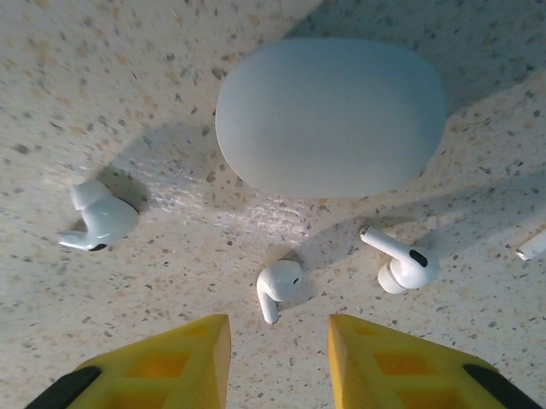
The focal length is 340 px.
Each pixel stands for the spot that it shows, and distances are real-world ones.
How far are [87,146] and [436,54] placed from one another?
0.114 m

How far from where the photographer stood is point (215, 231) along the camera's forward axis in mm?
126

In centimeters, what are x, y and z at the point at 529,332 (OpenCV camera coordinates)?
(12.0, 5.9, 15.6)

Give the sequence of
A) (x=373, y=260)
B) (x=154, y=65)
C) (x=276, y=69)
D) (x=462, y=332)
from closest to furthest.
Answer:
(x=276, y=69) < (x=154, y=65) < (x=373, y=260) < (x=462, y=332)

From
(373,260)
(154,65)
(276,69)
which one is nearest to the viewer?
(276,69)

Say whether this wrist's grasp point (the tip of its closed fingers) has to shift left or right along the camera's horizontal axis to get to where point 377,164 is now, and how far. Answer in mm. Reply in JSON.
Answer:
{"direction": "right", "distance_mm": 26}

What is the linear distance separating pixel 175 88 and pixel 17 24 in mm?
45

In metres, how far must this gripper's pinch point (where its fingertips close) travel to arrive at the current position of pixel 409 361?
0.036

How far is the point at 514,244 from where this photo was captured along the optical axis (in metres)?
0.132

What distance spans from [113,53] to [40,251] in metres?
0.082

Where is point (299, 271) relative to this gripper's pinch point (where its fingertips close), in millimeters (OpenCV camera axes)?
(8, -10, 36)

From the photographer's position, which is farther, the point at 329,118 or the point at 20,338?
the point at 20,338

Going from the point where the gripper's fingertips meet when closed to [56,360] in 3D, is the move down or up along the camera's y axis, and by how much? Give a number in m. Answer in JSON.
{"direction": "down", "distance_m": 0.038}

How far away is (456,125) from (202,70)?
0.275 feet

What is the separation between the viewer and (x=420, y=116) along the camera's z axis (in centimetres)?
8.2

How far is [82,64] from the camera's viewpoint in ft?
0.322

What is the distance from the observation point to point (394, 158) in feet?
0.284

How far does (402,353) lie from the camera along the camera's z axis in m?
0.070

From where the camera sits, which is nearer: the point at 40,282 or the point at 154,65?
the point at 154,65

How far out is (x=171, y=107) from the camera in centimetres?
10.5

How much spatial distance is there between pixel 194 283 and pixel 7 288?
0.078 m

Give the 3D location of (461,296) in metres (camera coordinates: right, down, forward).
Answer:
(0.081, 0.039, 0.144)

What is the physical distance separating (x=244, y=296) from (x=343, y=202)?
0.189 feet

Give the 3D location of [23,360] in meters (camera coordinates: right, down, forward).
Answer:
(-0.119, 0.072, 0.156)

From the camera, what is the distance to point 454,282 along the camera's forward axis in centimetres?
14.1

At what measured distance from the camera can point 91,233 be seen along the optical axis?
0.109m

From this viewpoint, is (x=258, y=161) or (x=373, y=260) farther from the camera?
(x=373, y=260)
